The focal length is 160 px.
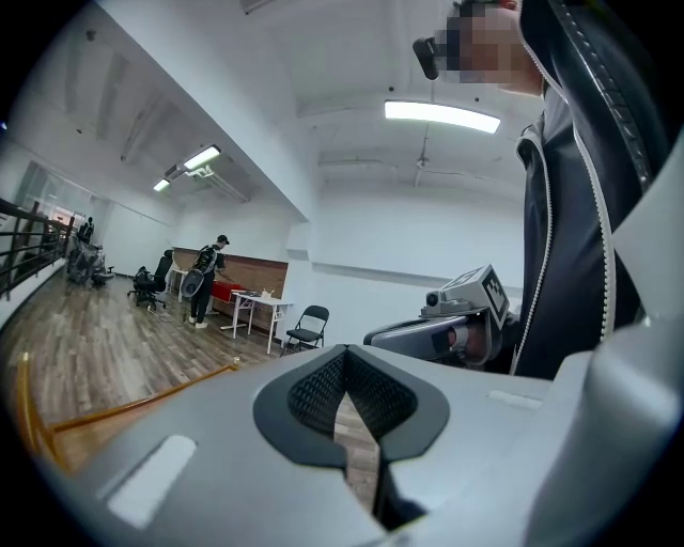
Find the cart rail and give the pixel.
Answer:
[140, 404]

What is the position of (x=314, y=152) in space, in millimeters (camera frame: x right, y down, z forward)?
(-486, -1923, 2320)

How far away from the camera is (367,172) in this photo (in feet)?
8.417

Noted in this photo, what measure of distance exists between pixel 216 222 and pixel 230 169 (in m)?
1.518

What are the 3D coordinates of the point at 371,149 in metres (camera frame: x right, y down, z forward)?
(0.433, -1.881, 2.193)

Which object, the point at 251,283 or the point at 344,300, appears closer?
the point at 344,300

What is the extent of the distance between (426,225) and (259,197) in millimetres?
3581

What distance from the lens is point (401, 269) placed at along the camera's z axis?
2.330 m

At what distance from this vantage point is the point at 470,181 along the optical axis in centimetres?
211.2

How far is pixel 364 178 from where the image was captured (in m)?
2.722

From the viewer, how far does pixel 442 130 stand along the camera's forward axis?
1.572 metres

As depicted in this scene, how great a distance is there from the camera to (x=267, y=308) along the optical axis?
285.0 cm

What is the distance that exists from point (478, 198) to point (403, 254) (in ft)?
5.915

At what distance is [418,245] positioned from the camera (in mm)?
2334

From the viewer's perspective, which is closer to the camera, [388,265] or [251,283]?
[388,265]

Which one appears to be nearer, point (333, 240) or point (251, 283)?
point (333, 240)

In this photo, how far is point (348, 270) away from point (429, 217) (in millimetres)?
1573

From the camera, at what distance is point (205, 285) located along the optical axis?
229.3cm
